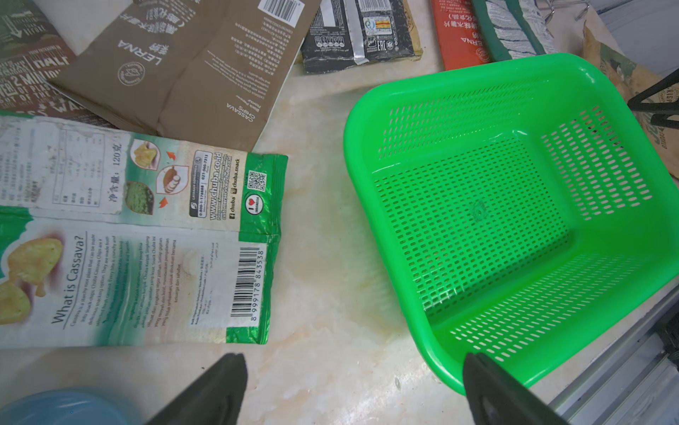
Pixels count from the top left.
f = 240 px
Between the point at (311,191) and the point at (236,404), which is at greater depth?
The point at (311,191).
Between the point at (500,372) and the point at (277,303), what's closest to the camera?
The point at (500,372).
Does the point at (609,50) lie beyond 100 cm of the camera?
Nope.
Find the depth of the point at (230,27).
26.2 cm.
Tell me how far into the scene the point at (313,111) sits, measured from the camera.
30.0 cm.
